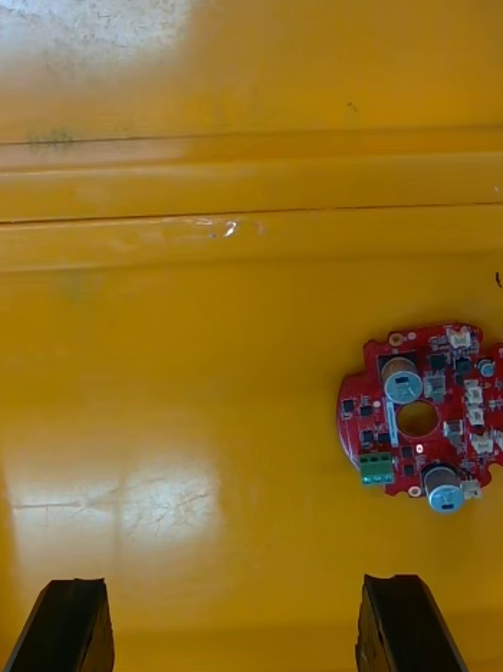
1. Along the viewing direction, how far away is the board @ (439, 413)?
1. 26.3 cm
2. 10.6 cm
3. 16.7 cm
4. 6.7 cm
1
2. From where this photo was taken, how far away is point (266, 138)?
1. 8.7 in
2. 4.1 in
1
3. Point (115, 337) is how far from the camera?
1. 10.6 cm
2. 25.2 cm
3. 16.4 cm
2
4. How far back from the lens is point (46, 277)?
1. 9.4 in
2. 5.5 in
1
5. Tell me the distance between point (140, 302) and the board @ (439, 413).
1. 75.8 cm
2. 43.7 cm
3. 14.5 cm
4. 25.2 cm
3
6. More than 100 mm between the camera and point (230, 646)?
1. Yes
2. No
1
